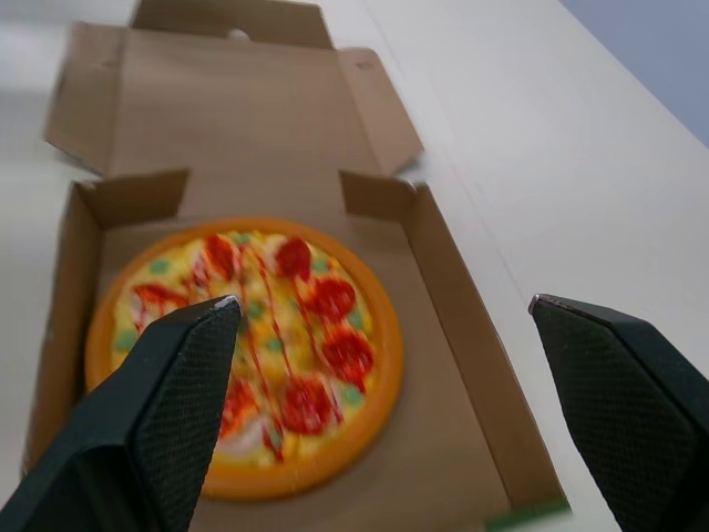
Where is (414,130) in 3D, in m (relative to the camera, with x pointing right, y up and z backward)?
(0.057, 0.130, -0.414)

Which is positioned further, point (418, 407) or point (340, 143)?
point (340, 143)

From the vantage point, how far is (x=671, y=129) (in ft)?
1.840

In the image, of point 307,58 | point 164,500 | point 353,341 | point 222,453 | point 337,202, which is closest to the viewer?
point 164,500

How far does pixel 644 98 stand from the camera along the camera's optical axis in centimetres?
59.9

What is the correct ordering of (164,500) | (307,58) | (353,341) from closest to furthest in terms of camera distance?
1. (164,500)
2. (353,341)
3. (307,58)

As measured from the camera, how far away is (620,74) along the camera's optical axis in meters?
0.628

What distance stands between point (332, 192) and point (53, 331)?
21.2cm

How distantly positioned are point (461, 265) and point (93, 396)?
244 millimetres

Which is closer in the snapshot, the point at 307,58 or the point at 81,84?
the point at 81,84

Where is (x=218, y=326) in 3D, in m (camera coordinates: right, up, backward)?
(-0.028, -0.012, -0.089)

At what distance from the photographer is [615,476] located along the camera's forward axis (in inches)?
2.84

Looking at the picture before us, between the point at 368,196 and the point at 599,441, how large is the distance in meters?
0.260

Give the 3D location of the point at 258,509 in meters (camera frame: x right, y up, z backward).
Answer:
(-0.047, -0.118, -0.209)

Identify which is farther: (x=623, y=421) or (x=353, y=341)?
(x=353, y=341)

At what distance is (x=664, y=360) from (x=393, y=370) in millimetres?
186

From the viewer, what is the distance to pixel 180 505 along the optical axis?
0.221ft

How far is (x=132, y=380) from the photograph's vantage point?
0.064m

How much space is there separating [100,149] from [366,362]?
25.3 cm

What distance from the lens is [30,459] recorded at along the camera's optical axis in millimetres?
169

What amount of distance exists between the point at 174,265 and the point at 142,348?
203 mm

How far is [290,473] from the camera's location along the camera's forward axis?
204mm

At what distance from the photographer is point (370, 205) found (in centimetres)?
32.6
